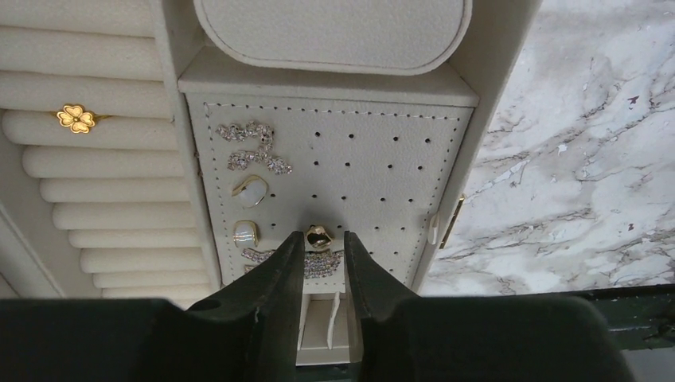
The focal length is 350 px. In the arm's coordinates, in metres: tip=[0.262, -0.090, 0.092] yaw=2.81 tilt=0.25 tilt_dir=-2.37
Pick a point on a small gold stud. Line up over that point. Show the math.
Small gold stud: at (319, 236)
Where the gripper would land: (323, 236)
Offset right in the picture ≈ -0.002 m
Offset up in the picture ≈ 0.000 m
Picture right, in the arm's axes = (cos(yaw), sin(yaw)) = (cos(2.81), sin(2.81)) = (-0.946, 0.326)
Picture up, in the arm's axes = (-sin(yaw), cos(yaw)) = (-0.326, -0.946)
Move = offset right · picture right + offset up · picture up = -0.002 · (-0.946, 0.326) + 0.000 · (-0.326, -0.946) = (0.002, -0.001) m
Target = tip + move = (0.262, -0.090) + (0.002, -0.001) = (0.264, -0.091) m
Length of the move = √(0.002² + (-0.001)²) = 0.002 m
Lined up before moving (within 0.02 m)? 0.002 < 0.02, so yes
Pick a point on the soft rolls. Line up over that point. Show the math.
Soft rolls: at (95, 166)
Where the gripper would land: (323, 236)
Offset right in the picture ≈ -0.084 m
Offset up in the picture ≈ 0.036 m
Picture right, in the arm's axes = (cos(yaw), sin(yaw)) = (cos(2.81), sin(2.81)) = (-0.946, 0.326)
Picture up, in the arm's axes = (-sin(yaw), cos(yaw)) = (-0.326, -0.946)
Move = offset right · picture right + offset up · picture up = -0.084 · (-0.946, 0.326) + 0.036 · (-0.326, -0.946) = (0.068, -0.061) m
Target = tip + move = (0.262, -0.090) + (0.068, -0.061) = (0.330, -0.151) m
Length of the move = √(0.068² + (-0.061)²) = 0.091 m
Lined up before moving (within 0.02 m)? 0.091 ≥ 0.02, so no
